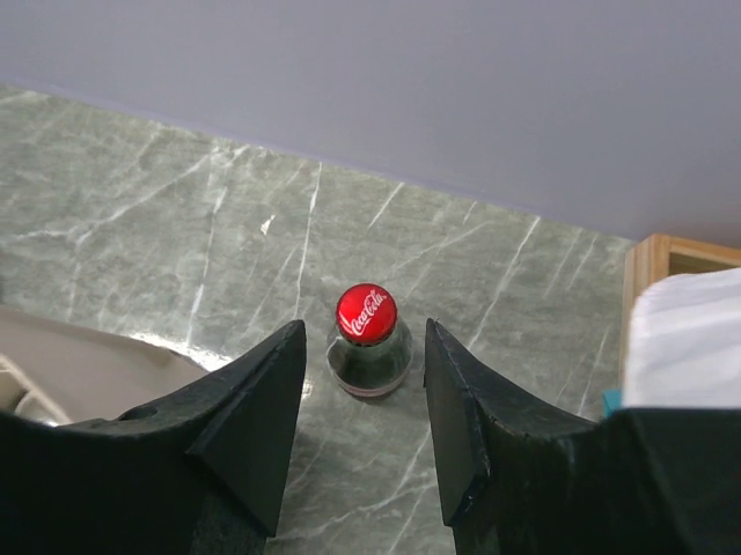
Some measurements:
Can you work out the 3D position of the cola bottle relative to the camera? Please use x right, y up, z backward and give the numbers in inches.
-0.2, -1.2, -7.9

